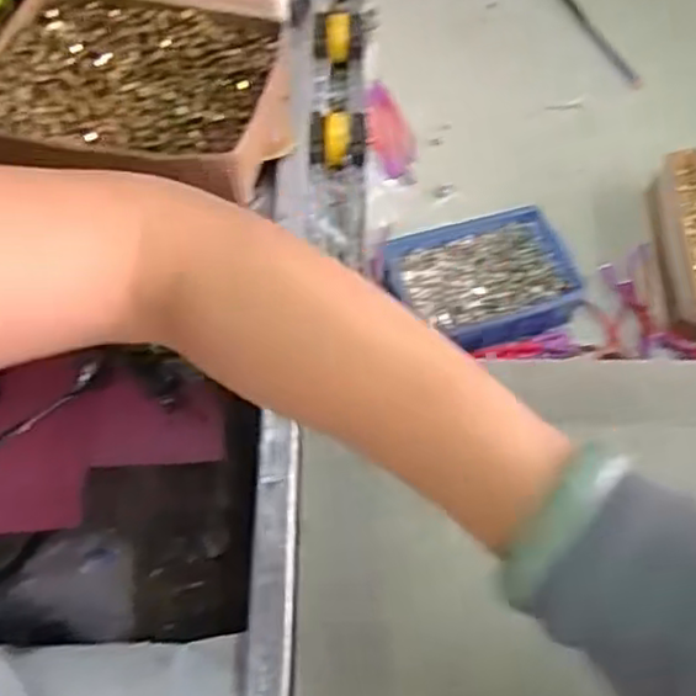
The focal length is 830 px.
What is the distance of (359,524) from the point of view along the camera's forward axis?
51.5cm

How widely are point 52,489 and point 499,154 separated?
0.610m

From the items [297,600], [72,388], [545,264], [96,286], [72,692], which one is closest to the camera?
[96,286]

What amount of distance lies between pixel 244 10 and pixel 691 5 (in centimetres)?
53.2

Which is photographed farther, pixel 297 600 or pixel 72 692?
pixel 72 692

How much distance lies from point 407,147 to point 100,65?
0.932 ft

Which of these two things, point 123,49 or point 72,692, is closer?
point 72,692

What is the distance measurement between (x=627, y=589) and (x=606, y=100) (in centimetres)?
70.4

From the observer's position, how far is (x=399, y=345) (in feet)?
1.023

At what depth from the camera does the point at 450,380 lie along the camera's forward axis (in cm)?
31.3

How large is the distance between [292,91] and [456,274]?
22.4 centimetres

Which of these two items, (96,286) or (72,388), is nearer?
(96,286)

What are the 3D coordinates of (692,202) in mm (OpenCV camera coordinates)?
(312, -132, 718)

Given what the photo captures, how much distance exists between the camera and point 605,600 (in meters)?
0.272

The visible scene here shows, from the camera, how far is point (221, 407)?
3.206 ft

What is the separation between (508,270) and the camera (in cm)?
67.3

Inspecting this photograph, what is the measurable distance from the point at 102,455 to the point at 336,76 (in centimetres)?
49.7

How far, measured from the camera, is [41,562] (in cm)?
121.1

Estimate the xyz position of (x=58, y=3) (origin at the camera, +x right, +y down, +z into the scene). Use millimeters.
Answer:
(-237, -286, 679)

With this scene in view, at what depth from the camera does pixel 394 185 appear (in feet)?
2.509

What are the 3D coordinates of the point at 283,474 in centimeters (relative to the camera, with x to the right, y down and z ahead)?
(-3.8, 7.6, 53.0)

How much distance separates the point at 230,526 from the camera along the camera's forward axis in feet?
4.088

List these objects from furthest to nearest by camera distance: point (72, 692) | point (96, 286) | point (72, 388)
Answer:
point (72, 388), point (72, 692), point (96, 286)
